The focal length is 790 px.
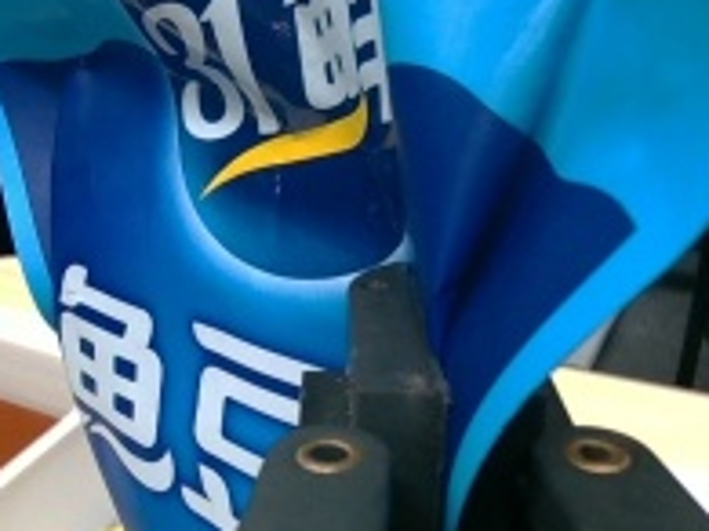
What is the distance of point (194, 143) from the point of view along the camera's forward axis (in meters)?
0.13

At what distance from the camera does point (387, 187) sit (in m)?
0.11

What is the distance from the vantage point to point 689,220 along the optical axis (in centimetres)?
6.2

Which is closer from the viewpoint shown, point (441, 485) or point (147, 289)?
point (441, 485)

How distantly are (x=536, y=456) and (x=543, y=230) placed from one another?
0.068ft

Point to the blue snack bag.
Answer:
(343, 78)

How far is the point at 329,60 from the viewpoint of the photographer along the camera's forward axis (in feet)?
0.41

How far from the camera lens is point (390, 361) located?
0.08 metres

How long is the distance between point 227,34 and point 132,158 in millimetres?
30

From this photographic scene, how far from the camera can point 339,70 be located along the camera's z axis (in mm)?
119

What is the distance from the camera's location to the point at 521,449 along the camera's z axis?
0.08m

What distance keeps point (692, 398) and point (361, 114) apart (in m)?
0.41

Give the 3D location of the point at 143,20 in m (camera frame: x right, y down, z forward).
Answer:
(-0.033, -0.039, 0.125)

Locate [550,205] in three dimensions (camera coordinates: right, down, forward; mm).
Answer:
(18, -5, 72)

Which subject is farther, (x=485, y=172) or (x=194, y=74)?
(x=194, y=74)

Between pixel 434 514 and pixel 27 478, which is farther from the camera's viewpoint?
pixel 27 478

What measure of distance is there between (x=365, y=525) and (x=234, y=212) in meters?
0.08

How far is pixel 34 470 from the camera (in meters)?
0.33
